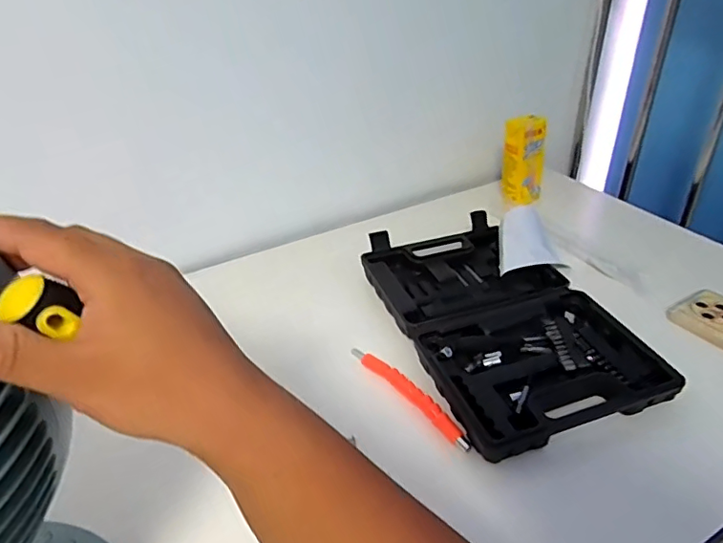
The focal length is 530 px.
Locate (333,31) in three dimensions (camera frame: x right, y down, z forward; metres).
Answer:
(-0.052, -0.473, 1.079)

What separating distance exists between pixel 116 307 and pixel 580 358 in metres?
0.441

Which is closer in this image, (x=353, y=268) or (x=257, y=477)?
(x=257, y=477)

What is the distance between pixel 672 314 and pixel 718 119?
0.410m

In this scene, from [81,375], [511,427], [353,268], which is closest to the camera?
[81,375]

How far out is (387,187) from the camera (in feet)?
3.855

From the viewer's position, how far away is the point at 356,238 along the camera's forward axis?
710 millimetres

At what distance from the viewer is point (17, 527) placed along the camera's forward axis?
235 mm

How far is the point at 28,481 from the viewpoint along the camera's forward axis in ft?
0.767

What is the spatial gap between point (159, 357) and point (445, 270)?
0.500m

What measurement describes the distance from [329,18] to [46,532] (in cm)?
97.9

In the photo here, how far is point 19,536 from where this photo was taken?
0.242 meters

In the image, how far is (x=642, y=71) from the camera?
962 mm

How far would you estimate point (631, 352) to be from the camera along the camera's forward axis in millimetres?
523

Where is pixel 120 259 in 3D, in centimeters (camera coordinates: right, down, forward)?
(-9.6, -0.4, 22.1)

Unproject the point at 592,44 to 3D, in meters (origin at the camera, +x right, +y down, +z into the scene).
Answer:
(0.406, -0.396, 0.928)

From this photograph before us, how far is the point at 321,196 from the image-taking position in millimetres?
1234

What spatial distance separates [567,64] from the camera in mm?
926

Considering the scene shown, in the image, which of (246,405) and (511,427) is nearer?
(246,405)

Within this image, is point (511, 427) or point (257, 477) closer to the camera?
point (257, 477)

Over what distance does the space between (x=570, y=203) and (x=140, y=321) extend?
91.6cm

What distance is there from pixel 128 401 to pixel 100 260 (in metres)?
0.057

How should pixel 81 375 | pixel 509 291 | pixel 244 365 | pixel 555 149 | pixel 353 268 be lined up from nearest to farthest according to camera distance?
1. pixel 81 375
2. pixel 244 365
3. pixel 509 291
4. pixel 353 268
5. pixel 555 149
